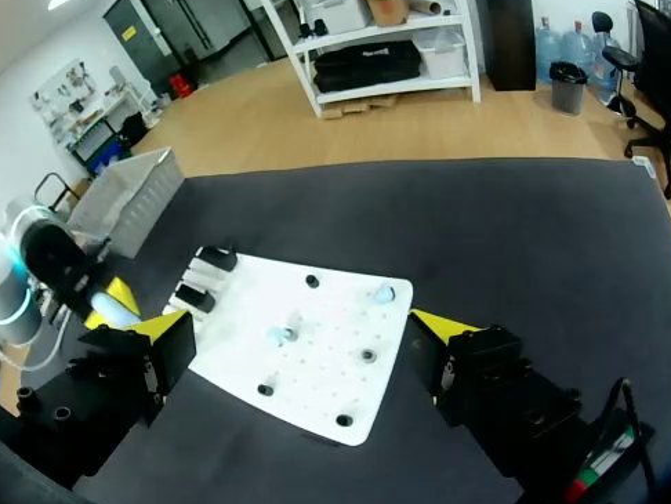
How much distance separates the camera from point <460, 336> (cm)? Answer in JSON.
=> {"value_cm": 8.4}
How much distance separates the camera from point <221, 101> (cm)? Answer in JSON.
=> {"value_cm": 287.1}
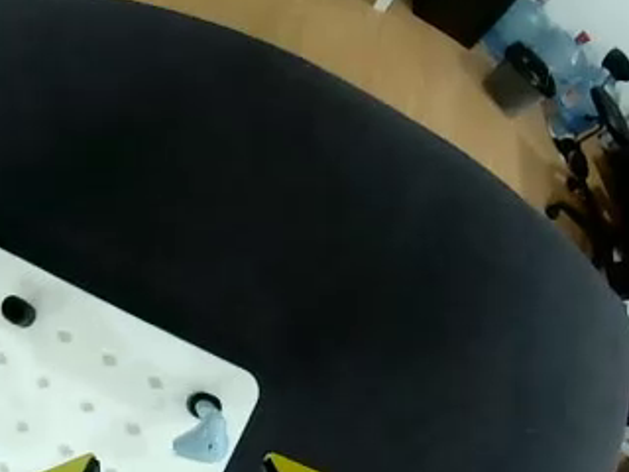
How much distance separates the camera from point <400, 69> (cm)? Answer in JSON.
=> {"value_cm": 143.6}
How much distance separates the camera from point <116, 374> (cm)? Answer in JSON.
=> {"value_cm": 13.8}
